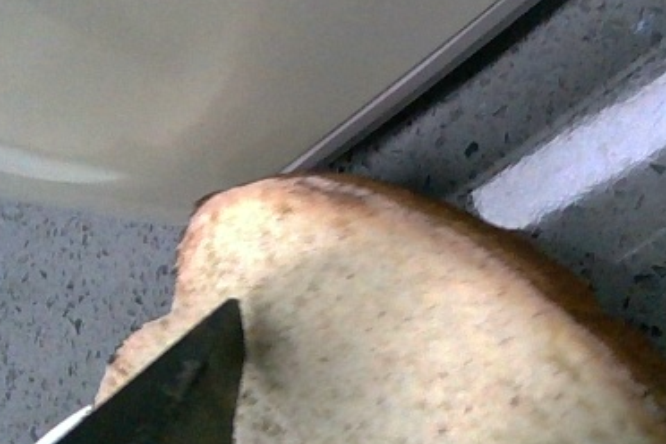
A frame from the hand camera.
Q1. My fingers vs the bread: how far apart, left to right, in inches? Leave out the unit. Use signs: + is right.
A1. -0.2

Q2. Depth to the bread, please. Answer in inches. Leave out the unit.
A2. 3.4

